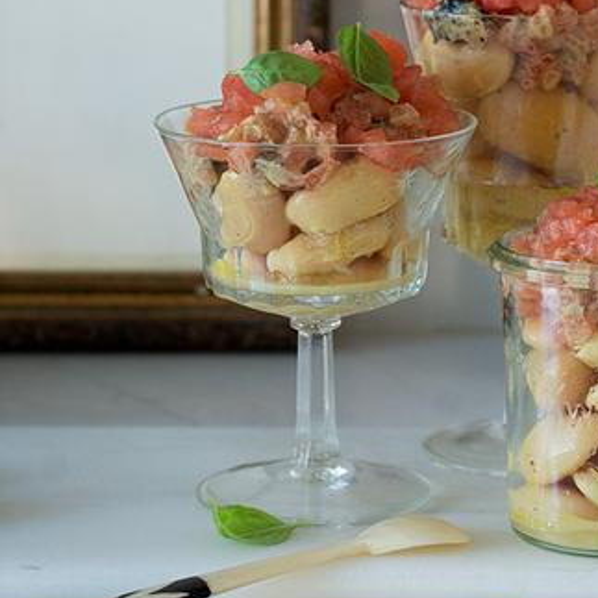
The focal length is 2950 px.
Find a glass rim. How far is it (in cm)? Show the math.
Position in the image: (299, 145)
Opposite edges: (158, 130), (469, 134)
Size in pixels = sqrt((469 - 158)^2 + (134 - 130)^2) = 311 px
Physical size ≈ 9.6 cm
Depth = focal length * physical size / size in pixels = 2950 * 9.6 / 311 = 91.1 cm
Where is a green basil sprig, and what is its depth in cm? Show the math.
Position in the image: (252, 524)
Opposite edges: (213, 517), (310, 524)
Size in pixels = sqrt((310 - 213)^2 + (524 - 517)^2) = 97 px
Physical size ≈ 2.9 cm
Depth = focal length * physical size / size in pixels = 2950 * 2.9 / 97 = 88.2 cm
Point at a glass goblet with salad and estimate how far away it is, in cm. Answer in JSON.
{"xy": [524, 91], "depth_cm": 95.4}
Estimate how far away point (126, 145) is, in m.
1.136
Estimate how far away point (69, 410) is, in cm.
106.0
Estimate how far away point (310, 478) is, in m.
0.940
